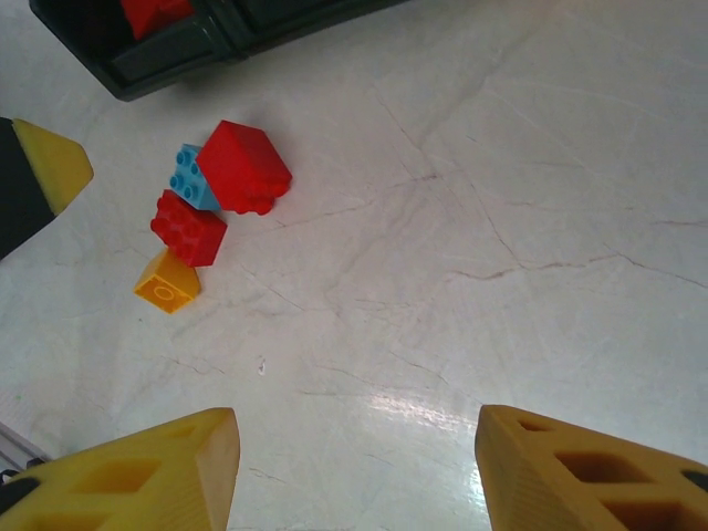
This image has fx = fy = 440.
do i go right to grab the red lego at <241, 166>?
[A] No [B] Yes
[A]
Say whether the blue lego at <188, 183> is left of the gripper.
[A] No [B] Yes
[B]
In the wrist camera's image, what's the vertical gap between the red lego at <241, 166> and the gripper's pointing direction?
up: 1.9 centimeters
